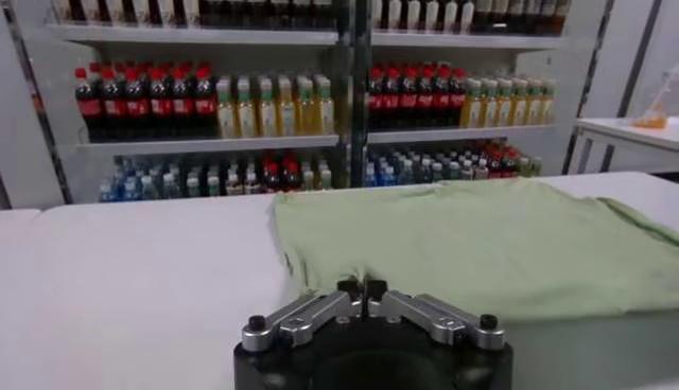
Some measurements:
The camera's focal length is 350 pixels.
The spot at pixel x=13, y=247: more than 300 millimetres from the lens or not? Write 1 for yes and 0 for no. 1
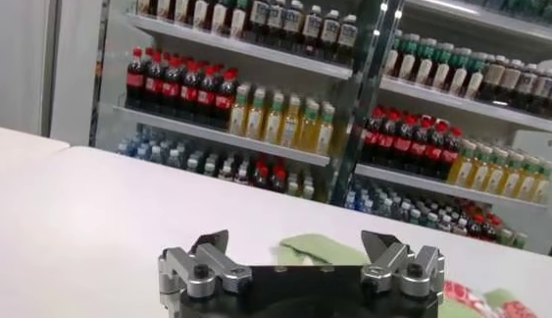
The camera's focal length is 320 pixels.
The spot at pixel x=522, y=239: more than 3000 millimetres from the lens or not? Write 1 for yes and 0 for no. 0
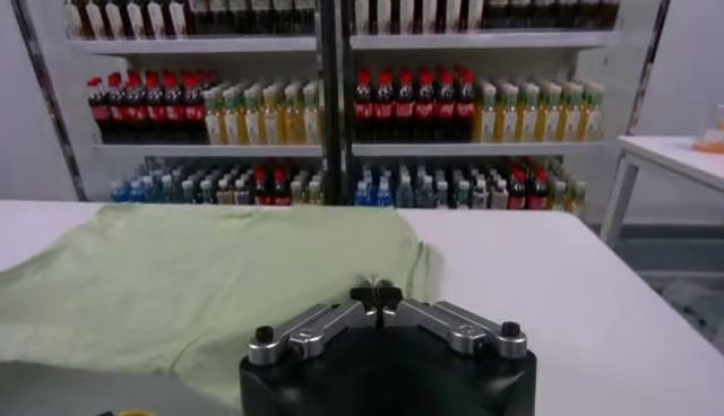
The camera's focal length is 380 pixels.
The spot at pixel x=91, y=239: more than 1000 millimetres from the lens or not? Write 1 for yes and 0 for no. 0
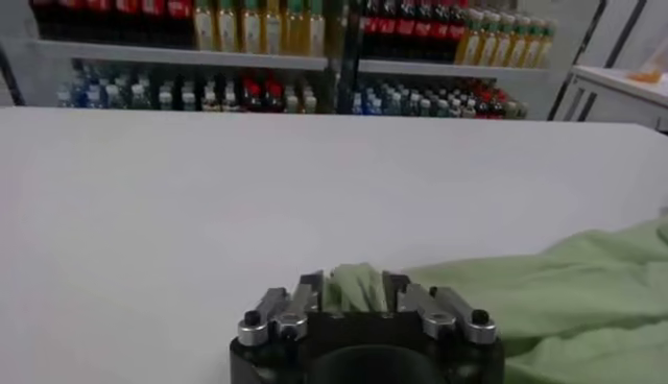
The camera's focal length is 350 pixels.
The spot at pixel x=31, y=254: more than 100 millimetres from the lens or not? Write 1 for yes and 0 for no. 1
